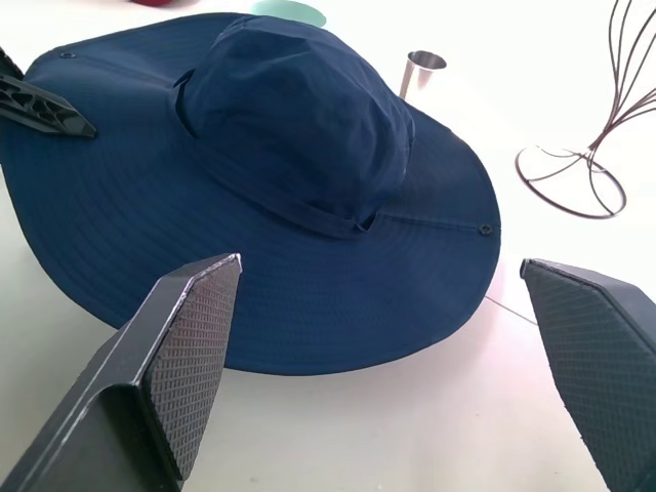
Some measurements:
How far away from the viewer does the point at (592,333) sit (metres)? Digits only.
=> 0.074
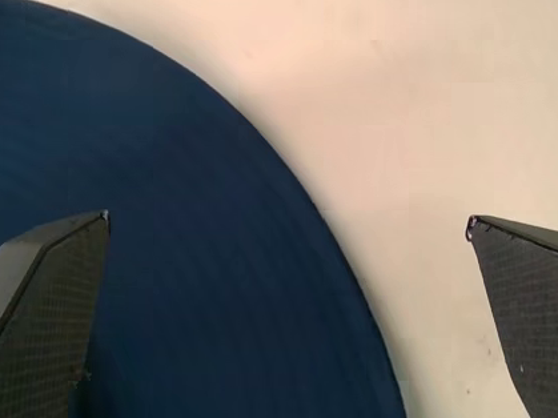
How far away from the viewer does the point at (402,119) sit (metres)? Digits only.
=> 0.162
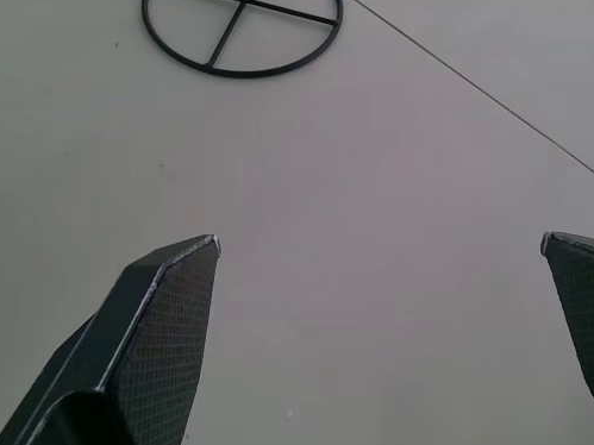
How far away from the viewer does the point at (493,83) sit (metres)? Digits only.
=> 0.298
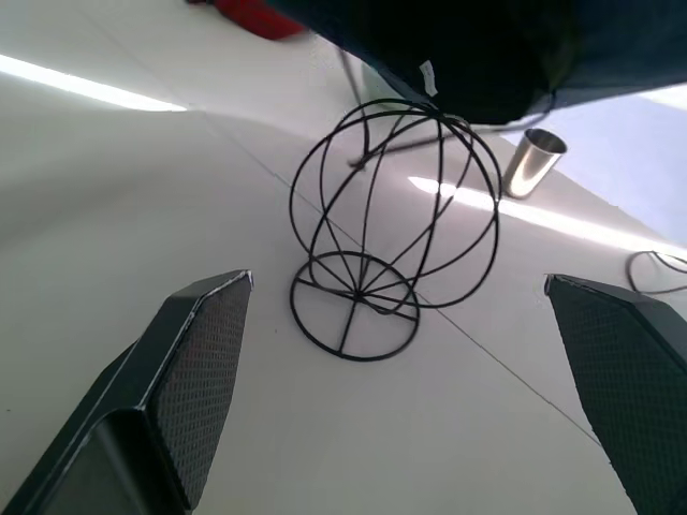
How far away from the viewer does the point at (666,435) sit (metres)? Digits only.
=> 0.065
